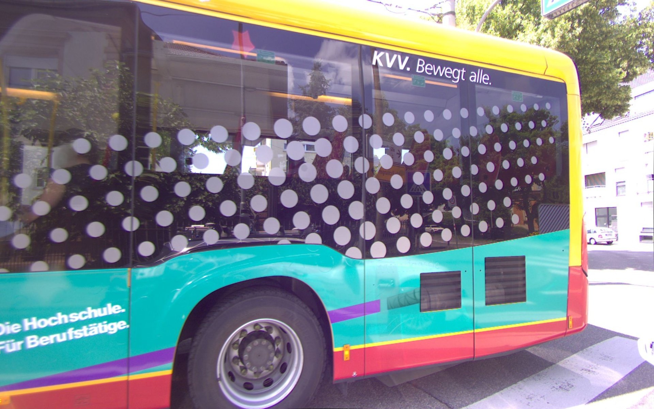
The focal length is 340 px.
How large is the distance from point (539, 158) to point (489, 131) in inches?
29.6

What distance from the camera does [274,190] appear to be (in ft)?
7.63

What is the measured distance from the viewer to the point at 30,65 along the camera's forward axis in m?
3.15

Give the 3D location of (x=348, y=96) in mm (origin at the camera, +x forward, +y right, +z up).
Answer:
(2463, 139, 776)

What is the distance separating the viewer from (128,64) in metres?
2.09

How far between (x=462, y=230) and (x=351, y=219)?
1075mm

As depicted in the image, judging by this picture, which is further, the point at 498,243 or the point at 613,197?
the point at 613,197

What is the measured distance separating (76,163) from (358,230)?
1871mm

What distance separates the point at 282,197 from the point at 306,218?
22 centimetres

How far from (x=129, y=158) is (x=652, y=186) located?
36.1 meters

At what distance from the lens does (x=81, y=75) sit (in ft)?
11.0

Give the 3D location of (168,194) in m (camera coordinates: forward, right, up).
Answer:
(2.10, -1.00, 0.08)

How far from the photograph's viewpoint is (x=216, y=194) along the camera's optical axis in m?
2.18

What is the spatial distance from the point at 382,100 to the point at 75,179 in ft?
6.95

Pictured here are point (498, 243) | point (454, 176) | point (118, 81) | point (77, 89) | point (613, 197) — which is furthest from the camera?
point (613, 197)

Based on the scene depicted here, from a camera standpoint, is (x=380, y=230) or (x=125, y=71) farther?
(x=380, y=230)

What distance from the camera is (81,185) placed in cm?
197

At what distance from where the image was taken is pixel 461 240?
284 cm

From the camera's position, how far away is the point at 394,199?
2624 mm

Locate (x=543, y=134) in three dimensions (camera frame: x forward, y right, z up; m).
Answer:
(3.55, 2.26, 0.74)

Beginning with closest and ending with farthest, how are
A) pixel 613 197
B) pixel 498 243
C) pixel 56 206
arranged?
1. pixel 56 206
2. pixel 498 243
3. pixel 613 197

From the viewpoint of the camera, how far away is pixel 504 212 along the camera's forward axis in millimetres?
2915

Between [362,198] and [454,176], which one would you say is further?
[454,176]
